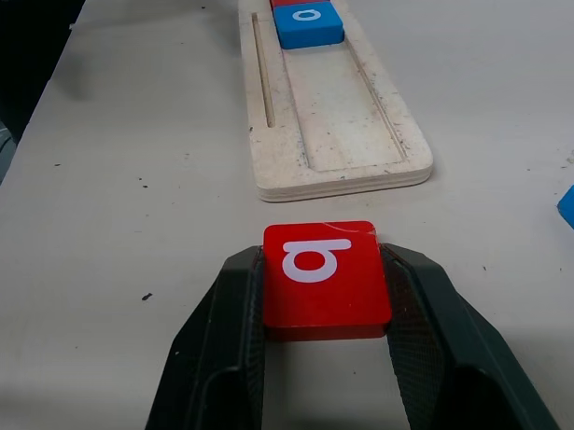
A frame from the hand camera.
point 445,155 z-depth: 127 mm
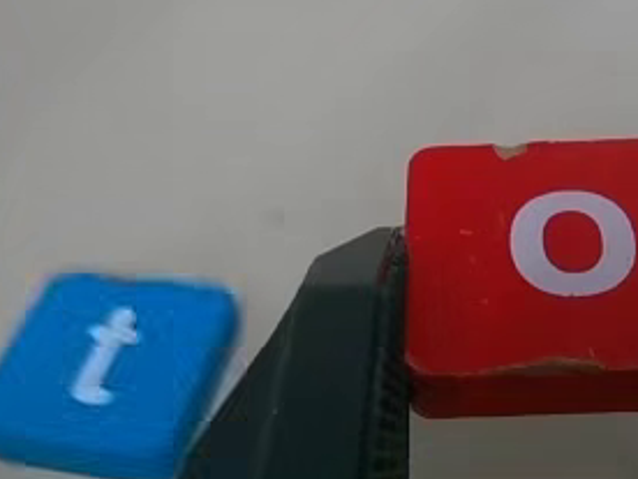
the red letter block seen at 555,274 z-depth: 89 mm
